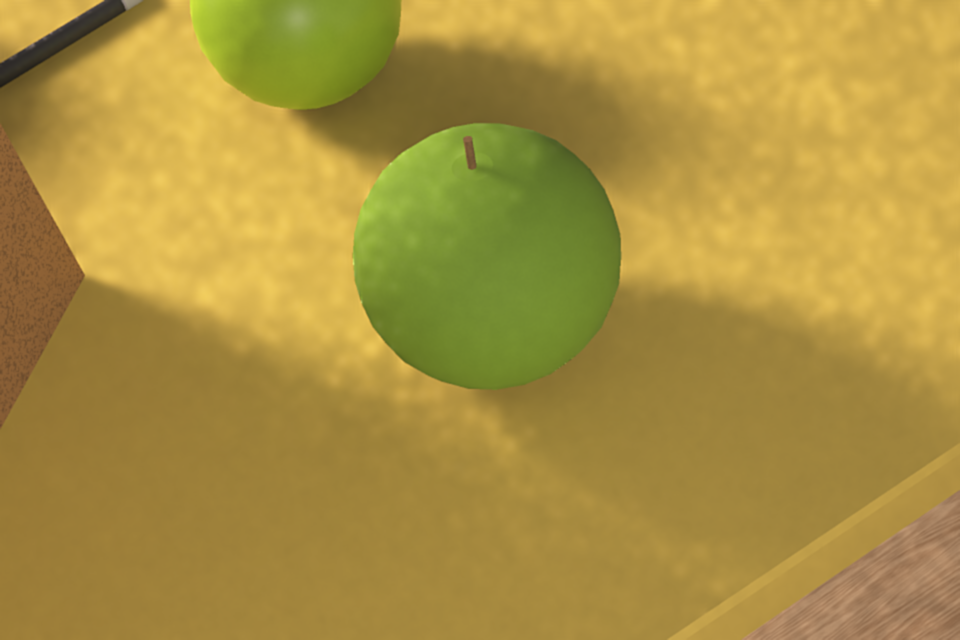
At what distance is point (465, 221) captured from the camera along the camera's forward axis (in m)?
0.321

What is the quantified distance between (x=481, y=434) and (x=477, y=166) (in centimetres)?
8.3

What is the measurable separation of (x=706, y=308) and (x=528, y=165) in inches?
3.46

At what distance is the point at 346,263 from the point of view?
0.414 m

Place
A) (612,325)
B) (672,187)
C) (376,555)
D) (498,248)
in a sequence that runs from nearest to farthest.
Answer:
1. (498,248)
2. (376,555)
3. (612,325)
4. (672,187)

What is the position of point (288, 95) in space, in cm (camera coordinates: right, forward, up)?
(-7.0, 43.7, 8.2)

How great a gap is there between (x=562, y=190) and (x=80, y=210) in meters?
0.208

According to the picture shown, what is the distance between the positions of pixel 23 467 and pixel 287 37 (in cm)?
16.9

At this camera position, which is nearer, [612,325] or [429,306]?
[429,306]

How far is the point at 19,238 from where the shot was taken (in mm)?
385

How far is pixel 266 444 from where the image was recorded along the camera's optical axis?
1.210 ft

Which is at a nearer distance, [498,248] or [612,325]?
[498,248]

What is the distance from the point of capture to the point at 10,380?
1.272ft

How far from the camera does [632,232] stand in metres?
0.407

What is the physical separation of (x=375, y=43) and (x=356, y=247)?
120mm

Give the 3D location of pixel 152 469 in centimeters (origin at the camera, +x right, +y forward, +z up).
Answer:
(-10.1, 36.8, -4.6)

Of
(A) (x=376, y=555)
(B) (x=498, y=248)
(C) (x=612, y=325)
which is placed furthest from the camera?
(C) (x=612, y=325)

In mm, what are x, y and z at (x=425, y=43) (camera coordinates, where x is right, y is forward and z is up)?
(-22, 486, 112)

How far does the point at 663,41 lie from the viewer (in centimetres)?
46.9

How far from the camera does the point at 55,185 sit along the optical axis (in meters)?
0.457

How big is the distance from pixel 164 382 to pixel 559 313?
0.140 m

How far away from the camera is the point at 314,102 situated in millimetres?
444

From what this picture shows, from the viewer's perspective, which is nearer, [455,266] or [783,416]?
[455,266]
